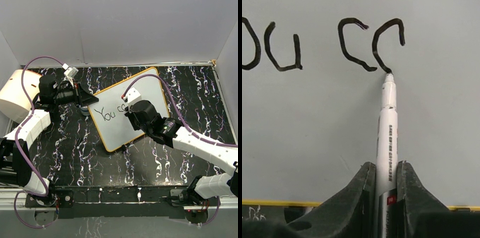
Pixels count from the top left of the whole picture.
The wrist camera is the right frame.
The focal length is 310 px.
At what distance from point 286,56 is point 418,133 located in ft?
0.322

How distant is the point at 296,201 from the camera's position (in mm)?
272

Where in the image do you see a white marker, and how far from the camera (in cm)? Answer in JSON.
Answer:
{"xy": [387, 130], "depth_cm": 14.8}

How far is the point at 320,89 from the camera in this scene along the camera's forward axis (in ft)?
0.629

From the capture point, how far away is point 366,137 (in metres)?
0.215

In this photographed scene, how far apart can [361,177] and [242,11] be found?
10.4 centimetres

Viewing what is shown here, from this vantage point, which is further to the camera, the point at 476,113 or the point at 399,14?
the point at 476,113

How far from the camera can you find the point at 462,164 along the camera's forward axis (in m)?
0.230

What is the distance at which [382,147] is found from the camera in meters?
0.143

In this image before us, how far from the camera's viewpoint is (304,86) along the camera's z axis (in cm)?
19.0

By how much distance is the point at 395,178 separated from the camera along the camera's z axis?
5.24 inches

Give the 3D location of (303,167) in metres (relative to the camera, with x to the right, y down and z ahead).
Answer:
(-0.043, 0.038, 0.241)

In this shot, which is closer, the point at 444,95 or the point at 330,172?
the point at 444,95

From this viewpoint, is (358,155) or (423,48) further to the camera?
(358,155)

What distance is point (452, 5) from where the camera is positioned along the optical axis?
5.98 inches

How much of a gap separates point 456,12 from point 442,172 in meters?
0.128

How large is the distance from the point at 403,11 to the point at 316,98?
0.076 metres

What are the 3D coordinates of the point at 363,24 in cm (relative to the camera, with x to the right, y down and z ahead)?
(0.2, -4.9, 16.2)
